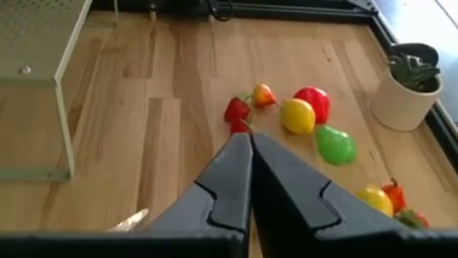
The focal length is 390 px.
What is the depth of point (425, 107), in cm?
52.7
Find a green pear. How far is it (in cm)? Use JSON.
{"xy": [337, 149], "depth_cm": 50.0}
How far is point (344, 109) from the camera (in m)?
0.58
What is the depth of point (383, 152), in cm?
52.3
